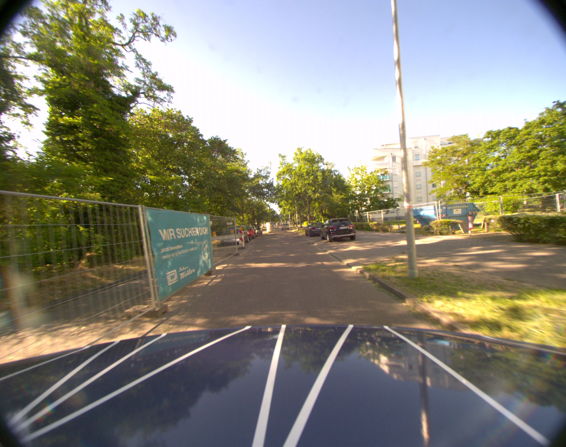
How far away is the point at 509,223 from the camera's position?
7.49 meters

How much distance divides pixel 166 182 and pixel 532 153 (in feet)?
103

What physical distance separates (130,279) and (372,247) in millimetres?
10724

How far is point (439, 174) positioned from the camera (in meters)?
28.0

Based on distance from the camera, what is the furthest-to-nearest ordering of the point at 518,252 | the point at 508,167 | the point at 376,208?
the point at 376,208 > the point at 508,167 > the point at 518,252

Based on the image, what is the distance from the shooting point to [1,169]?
14.9 feet

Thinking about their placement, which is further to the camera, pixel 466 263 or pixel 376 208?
pixel 376 208

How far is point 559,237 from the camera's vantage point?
242 inches

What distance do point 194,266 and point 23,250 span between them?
172 inches

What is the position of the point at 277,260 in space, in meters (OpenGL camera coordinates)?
(-0.29, -1.57, -9.01)

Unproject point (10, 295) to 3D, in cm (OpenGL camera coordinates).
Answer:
(-721, -183, -524)

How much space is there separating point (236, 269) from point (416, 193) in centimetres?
4818

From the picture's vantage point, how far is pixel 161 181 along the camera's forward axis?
10941mm

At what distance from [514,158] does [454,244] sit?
19213mm

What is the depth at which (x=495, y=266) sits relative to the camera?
5.44 metres

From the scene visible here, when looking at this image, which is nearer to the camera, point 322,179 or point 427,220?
point 427,220

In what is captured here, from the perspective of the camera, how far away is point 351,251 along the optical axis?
10.1 metres

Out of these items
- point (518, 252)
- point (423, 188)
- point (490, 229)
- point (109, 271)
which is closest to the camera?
point (518, 252)

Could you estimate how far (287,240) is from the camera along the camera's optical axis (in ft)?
60.9

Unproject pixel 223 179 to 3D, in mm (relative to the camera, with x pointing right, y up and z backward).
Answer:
(-6299, 4804, -20751)

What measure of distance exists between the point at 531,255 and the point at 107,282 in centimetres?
1306

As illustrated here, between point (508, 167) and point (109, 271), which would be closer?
point (109, 271)

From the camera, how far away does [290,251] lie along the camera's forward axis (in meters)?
11.7
